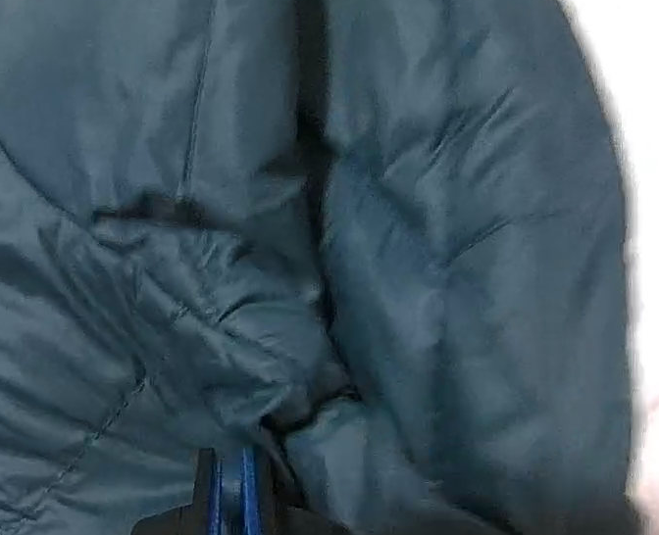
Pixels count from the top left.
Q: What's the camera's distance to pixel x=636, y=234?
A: The estimated depth of pixel x=636, y=234 from the camera is 155 millimetres.
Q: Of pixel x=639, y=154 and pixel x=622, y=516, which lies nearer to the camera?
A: Weighing pixel x=639, y=154 against pixel x=622, y=516 for camera distance, the nearer is pixel x=622, y=516.
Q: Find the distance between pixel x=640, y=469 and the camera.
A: The estimated depth of pixel x=640, y=469 from the camera is 130 millimetres.
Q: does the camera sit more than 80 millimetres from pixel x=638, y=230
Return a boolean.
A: True
